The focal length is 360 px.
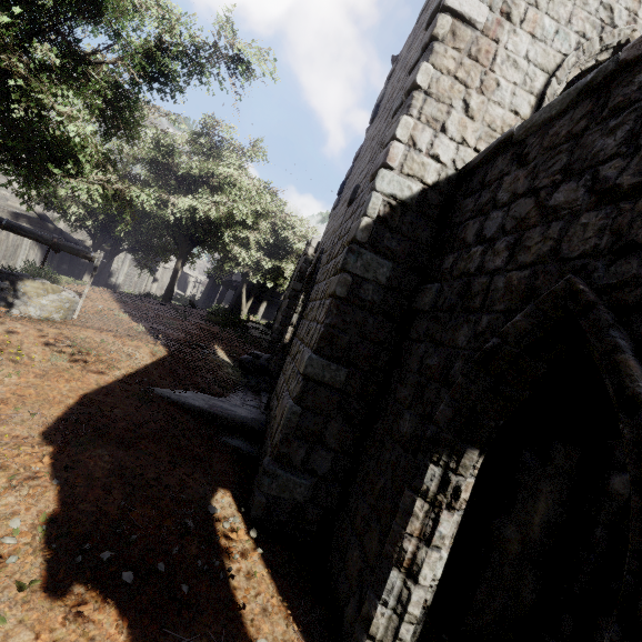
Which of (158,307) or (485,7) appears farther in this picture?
(158,307)

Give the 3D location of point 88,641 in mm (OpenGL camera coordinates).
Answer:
(-1910, -2627, -2944)

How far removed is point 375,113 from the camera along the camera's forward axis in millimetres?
8965

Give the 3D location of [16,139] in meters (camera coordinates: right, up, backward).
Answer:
(-4.66, 2.78, -5.43)

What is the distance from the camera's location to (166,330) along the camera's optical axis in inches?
422

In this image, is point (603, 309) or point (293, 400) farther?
point (293, 400)

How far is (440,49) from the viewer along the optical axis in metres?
5.27

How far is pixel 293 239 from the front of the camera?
2467cm

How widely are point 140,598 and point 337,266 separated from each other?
4.80 metres

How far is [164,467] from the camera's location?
490cm

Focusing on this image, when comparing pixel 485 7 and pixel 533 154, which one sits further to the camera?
pixel 485 7

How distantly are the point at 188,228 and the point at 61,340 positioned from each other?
30.6ft

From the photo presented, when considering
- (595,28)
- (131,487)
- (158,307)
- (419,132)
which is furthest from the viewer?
(158,307)

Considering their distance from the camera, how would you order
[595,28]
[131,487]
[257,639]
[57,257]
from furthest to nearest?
[57,257] > [595,28] > [131,487] > [257,639]

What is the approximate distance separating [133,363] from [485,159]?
718 centimetres

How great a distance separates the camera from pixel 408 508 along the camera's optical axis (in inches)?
134

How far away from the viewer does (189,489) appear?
4.82 m

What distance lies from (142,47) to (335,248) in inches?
171

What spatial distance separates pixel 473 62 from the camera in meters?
5.36

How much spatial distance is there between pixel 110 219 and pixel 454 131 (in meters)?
17.2

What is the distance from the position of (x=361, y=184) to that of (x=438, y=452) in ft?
17.1

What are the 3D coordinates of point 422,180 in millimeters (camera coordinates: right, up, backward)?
(1516, 2101, -5281)

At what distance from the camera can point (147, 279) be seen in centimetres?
3334
